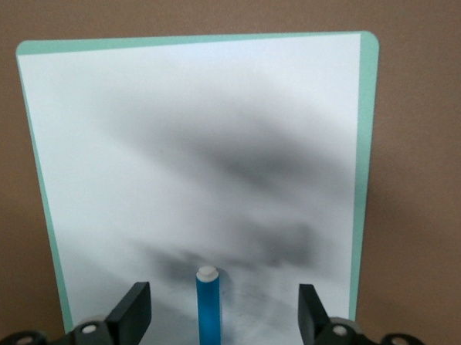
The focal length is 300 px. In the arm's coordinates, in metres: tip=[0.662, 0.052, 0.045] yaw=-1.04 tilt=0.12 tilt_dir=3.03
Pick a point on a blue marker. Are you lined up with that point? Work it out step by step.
Blue marker: at (208, 275)
Going straight down, the gripper lands at: (235, 258)
Gap right in the picture ≈ -0.018 m
Gap up in the picture ≈ -0.009 m
Picture right, in the arm's axes = (cos(yaw), sin(yaw)) = (cos(-1.04), sin(-1.04)) = (0.506, -0.862)
Picture up, in the arm's axes = (-sin(yaw), cos(yaw)) = (0.862, 0.506)
Move = gap right × picture right + gap up × picture up = -0.018 × (0.506, -0.862) + (-0.009) × (0.862, 0.506) = (-0.017, 0.011) m
Goal = tip + move = (0.662, 0.052) + (-0.017, 0.011) = (0.645, 0.063) m
Distance to move = √((-0.017)² + 0.011²) = 0.02025 m
Lined up (within 0.02 m)? 0.02025 ≥ 0.02, so no
